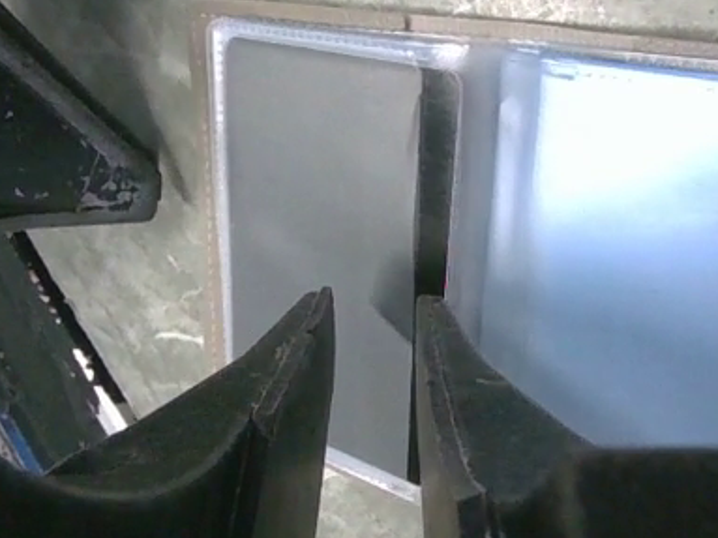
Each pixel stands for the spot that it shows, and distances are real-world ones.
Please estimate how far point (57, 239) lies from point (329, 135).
around 12.3 cm
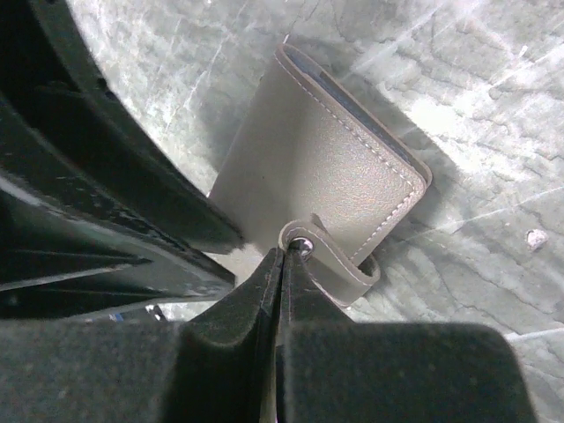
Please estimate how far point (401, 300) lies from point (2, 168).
around 13.2 cm
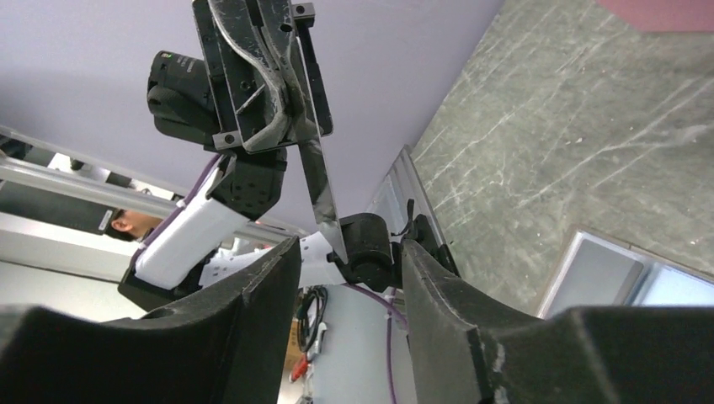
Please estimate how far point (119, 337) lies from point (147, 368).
around 1.0 cm
